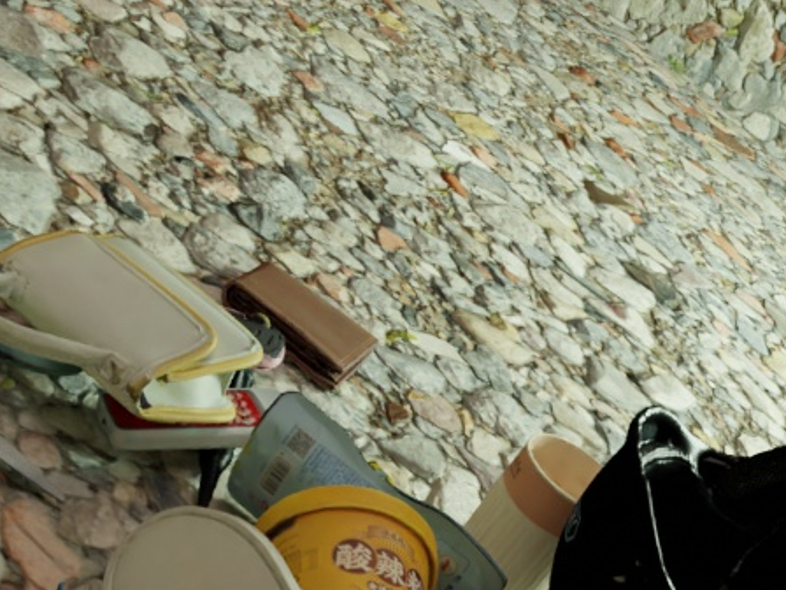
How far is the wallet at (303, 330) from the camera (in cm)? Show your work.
Edges: (239, 275), (354, 372)
Physical size parallel to the image plane ≈ 12.2 cm
Apparent size = √((354 - 239)² + (372 - 275)²) = 150 px
Focal length ≈ 1610 px
Distance = focal length · physical size / apparent size = 1610 · 12.2 / 150 = 130.9 cm
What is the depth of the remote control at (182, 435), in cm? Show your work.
Edges: (100, 425), (262, 418)
Physical size parallel to the image plane ≈ 10.9 cm
Apparent size = √((262 - 100)² + (425 - 418)²) = 162 px
Distance = focal length · physical size / apparent size = 1610 · 10.9 / 162 = 108.3 cm
